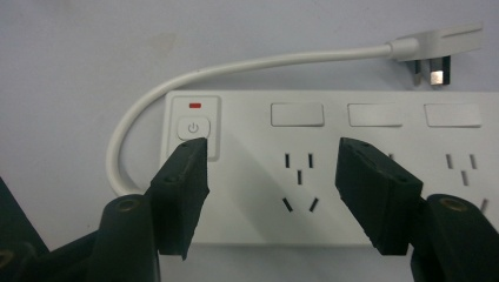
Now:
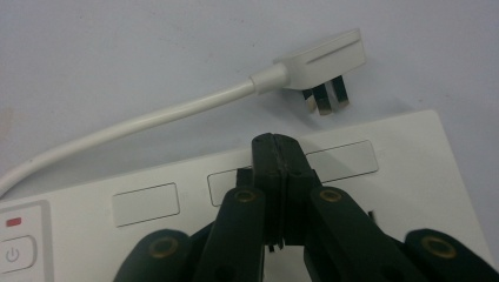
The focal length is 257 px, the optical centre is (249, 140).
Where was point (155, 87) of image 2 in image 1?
[293, 42]
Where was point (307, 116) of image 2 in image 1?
[412, 87]
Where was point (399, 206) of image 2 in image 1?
[495, 155]
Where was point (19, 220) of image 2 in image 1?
[199, 105]
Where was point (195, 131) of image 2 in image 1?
[322, 80]
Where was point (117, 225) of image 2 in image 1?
[273, 124]
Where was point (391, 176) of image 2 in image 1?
[490, 133]
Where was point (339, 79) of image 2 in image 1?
[448, 59]
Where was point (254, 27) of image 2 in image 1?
[378, 14]
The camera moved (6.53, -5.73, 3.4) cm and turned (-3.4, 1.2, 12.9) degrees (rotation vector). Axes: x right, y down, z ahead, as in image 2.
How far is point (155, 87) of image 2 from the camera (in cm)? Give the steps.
Same point in image 1: (293, 42)
Lens distortion: small
Corrected for the turn = (293, 42) rotated by (3.4, -1.2, -12.9) degrees = (263, 17)
Parallax in x = 263 − 155 = 108 px
Pixels from centre = 263 − 249 = 14 px
Depth = (focal length × move right − pixels from centre × move ahead) / parallax = (257 × 6.53 − 14 × 3.4) / 108 = (1678.21 − 47.6) / 108 = 1630.61 / 108 = 15.1 cm
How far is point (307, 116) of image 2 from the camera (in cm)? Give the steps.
Same point in image 1: (412, 87)
Lens distortion: small
Corrected for the turn = (412, 87) rotated by (3.4, -1.2, -12.9) degrees = (390, 37)
Parallax in x = 390 − 307 = 83 px
Pixels from centre = 390 − 249 = 141 px
Depth = (focal length × move right − pixels from centre × move ahead) / parallax = (257 × 6.53 − 141 × 3.4) / 83 = (1678.21 − 479.4) / 83 = 1198.81 / 83 = 14.4 cm
